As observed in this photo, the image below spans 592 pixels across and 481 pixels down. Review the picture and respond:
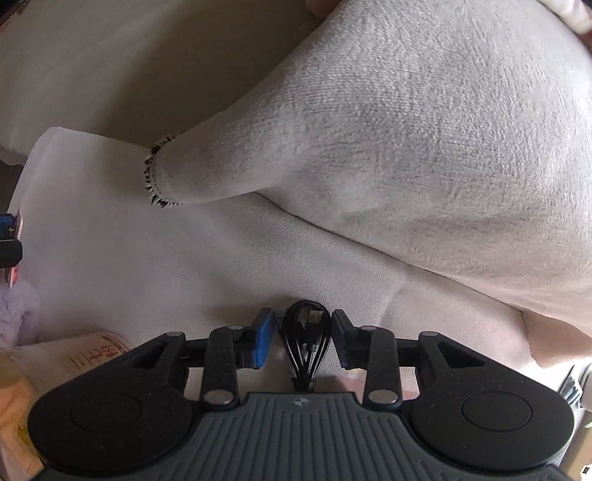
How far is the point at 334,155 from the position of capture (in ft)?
0.250

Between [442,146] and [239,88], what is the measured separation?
261 millimetres

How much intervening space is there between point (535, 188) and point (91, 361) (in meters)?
0.202

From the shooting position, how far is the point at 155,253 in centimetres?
16.6

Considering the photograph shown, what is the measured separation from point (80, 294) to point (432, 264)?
0.760ft

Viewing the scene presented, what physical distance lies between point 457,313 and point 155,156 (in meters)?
0.205

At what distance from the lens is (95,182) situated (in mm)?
171

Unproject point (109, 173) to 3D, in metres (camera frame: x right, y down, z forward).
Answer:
(-0.141, -0.051, 0.172)

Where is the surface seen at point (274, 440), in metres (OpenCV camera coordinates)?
(-0.004, 0.038, 0.043)

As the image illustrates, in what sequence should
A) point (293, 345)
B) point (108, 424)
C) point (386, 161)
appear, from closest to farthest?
point (108, 424) < point (386, 161) < point (293, 345)

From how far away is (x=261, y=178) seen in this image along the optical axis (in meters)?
0.095

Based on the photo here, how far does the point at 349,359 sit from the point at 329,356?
0.064 m

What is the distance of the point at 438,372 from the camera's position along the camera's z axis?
61 mm

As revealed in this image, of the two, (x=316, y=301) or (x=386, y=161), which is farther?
(x=316, y=301)

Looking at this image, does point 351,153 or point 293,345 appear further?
point 293,345

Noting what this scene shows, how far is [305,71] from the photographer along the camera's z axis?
0.193 ft

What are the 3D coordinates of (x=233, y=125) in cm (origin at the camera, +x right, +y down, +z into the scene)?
(-1.9, -3.5, 7.7)

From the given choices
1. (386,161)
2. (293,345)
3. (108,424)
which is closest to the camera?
(108,424)

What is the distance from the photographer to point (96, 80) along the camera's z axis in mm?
258

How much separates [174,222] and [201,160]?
0.087m

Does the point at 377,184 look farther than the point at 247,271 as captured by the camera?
No

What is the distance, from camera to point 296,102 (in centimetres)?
6.4

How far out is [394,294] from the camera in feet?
0.545
